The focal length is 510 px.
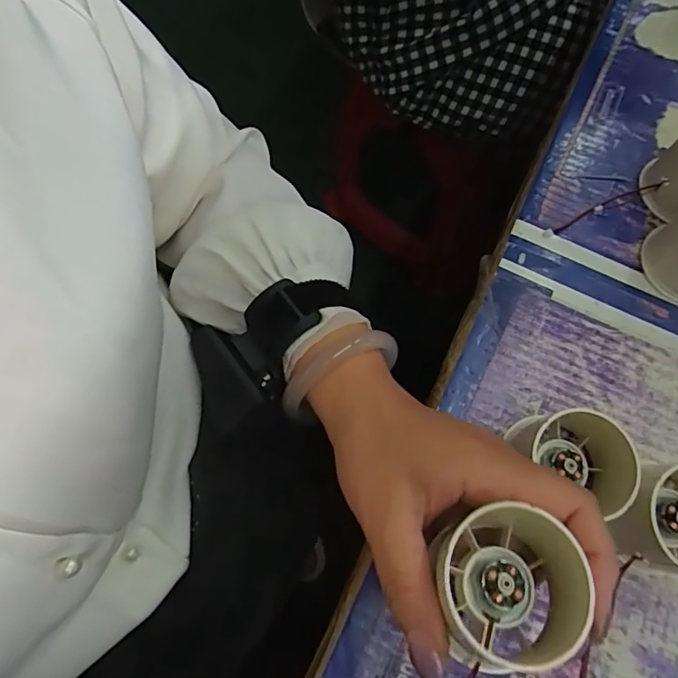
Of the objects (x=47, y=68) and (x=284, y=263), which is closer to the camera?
(x=47, y=68)

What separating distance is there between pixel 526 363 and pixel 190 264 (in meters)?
0.207

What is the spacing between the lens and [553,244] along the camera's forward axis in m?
0.315

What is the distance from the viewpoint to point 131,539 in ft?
0.956

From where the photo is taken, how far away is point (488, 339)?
0.295 m

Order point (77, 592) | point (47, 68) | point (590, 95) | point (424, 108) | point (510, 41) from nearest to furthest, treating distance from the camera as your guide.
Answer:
point (47, 68) → point (77, 592) → point (590, 95) → point (510, 41) → point (424, 108)

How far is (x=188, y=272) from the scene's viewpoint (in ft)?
1.003

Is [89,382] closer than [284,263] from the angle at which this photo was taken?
Yes

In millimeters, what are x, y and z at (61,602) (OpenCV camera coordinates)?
(-114, 109, 227)

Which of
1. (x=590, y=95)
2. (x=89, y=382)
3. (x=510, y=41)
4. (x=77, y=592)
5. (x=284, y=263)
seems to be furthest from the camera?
(x=510, y=41)

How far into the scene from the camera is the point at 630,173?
0.330 m

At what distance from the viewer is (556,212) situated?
1.057ft

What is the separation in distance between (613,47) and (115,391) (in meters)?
0.417

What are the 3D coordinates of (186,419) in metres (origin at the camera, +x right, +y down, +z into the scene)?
(-0.088, 0.046, 0.311)

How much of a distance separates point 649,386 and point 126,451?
0.282m

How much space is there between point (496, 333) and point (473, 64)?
1.204 feet

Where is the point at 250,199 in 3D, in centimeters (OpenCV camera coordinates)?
(-5.1, -8.3, 30.1)

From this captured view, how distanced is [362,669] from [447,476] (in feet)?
0.387

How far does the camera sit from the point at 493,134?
57.8cm

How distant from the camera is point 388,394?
244mm

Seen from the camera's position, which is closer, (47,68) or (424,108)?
(47,68)

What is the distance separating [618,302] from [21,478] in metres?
0.318

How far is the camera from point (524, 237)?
315 millimetres
